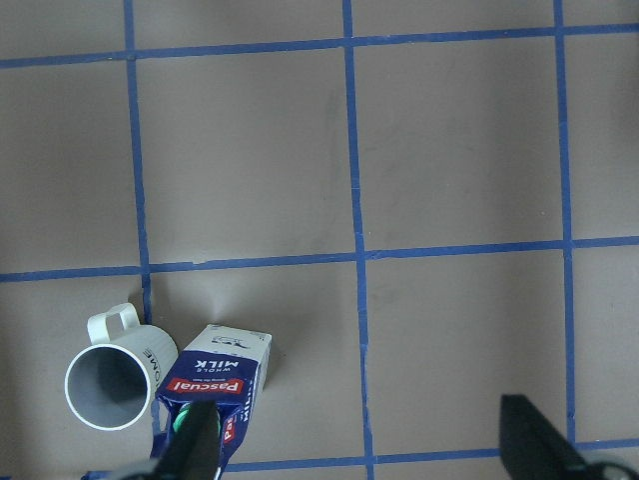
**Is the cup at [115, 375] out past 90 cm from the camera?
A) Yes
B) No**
B

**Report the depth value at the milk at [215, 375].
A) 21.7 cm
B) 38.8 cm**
B

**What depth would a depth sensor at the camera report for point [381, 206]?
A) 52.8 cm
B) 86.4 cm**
A

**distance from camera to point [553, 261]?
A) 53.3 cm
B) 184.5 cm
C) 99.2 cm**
A

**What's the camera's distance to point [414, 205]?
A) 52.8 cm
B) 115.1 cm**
A

